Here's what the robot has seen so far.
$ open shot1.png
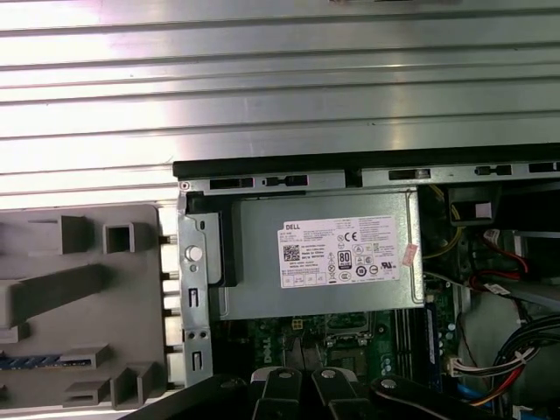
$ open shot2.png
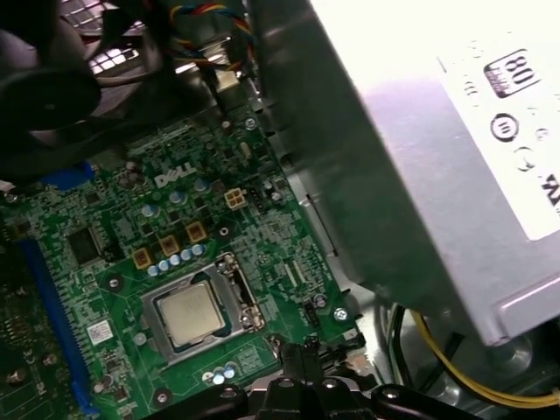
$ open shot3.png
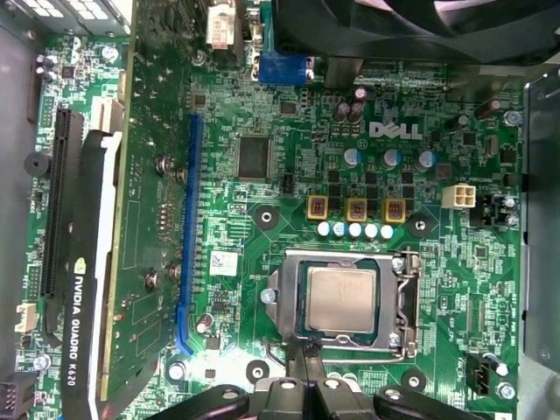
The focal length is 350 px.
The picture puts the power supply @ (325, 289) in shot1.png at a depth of 22.4cm.
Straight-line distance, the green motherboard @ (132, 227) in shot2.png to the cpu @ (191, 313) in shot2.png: 6.5cm.
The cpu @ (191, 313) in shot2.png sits 20.6cm from the camera.
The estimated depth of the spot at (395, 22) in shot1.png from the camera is 39.2cm.
